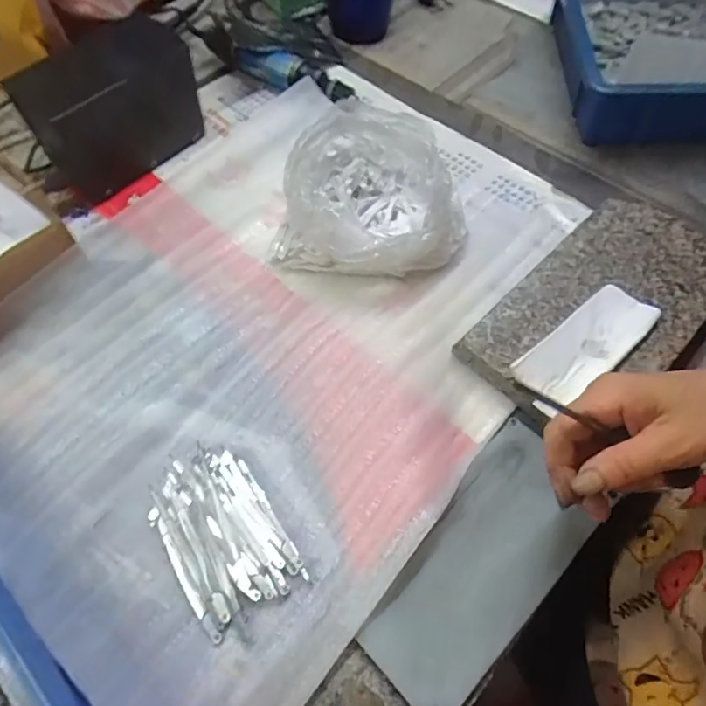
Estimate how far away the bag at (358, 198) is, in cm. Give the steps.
Edge pixels: (278, 232), (467, 232)
Actual size ≈ 17.3 cm
Size in pixels = 467 - 278 = 189 px
Focal length ≈ 520 px
Distance from the camera = focal length × actual size / size in pixels = 520 × 17.3 / 189 = 47.6 cm
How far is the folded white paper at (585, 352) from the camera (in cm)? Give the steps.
Edge pixels: (533, 390), (639, 302)
Actual size ≈ 10.8 cm
Size in pixels = √((639 - 533)² + (390 - 302)²) = 138 px
Distance from the camera = focal length × actual size / size in pixels = 520 × 10.8 / 138 = 40.7 cm
